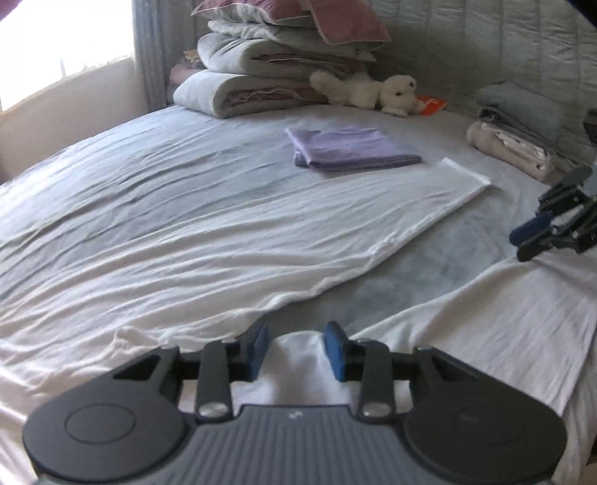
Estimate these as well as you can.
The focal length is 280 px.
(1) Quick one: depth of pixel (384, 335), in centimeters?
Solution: 16.2 cm.
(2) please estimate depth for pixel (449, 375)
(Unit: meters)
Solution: Estimated at 0.077 m.
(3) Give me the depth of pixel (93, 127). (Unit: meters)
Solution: It's 1.643 m away.
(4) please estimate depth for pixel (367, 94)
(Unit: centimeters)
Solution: Approximately 66.2 cm.
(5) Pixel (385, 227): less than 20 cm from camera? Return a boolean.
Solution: False
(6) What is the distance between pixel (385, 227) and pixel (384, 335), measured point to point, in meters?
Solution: roughly 0.127 m
